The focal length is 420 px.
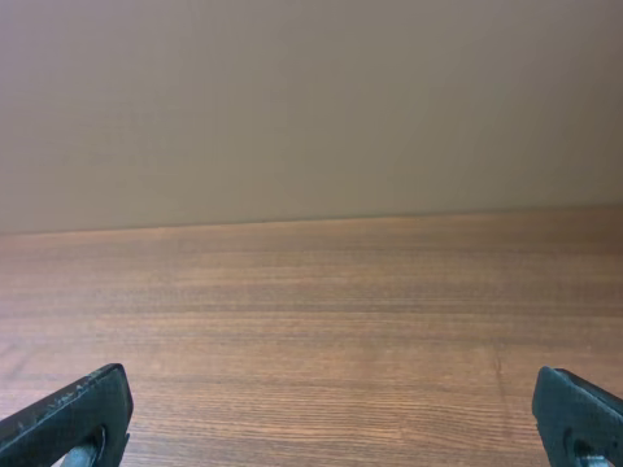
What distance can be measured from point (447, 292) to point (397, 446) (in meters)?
0.190

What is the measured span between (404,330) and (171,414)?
210 millimetres

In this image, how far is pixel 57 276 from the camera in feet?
1.925

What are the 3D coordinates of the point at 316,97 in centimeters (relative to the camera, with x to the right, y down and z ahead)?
(0.7, -17.9, 55.4)

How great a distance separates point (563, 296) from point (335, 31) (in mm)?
395

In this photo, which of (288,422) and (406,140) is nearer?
(288,422)

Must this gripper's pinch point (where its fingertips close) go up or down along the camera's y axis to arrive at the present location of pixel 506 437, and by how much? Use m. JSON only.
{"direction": "down", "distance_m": 0.104}

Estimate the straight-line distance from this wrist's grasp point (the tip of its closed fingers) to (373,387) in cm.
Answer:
25.8

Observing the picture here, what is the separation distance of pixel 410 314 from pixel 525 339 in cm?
10.5

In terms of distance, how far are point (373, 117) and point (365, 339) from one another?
304 millimetres

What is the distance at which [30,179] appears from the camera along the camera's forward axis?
0.698 m

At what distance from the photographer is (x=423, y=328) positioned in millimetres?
387

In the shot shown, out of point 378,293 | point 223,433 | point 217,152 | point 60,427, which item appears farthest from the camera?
point 217,152

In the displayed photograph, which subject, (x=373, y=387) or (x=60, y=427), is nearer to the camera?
(x=60, y=427)

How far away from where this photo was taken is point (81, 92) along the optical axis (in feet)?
1.997

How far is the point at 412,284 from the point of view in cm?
45.6

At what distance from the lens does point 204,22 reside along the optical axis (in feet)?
1.747

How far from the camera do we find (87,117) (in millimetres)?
627

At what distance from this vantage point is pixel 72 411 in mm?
77

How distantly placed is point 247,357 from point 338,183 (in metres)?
0.305

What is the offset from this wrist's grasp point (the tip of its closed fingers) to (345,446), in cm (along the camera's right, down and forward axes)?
(1.8, 11.3, 19.5)

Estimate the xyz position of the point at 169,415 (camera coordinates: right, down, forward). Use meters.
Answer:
(-0.111, 0.144, 0.340)

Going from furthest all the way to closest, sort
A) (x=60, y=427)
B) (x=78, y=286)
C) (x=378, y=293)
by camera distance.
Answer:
(x=78, y=286) > (x=378, y=293) > (x=60, y=427)

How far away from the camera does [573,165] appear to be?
0.538m

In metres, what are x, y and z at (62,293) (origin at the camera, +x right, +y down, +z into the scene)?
(-0.308, 0.075, 0.544)

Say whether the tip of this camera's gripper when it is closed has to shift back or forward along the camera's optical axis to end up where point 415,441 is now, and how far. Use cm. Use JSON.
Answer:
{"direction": "forward", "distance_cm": 19.0}

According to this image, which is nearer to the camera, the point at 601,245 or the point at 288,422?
the point at 288,422
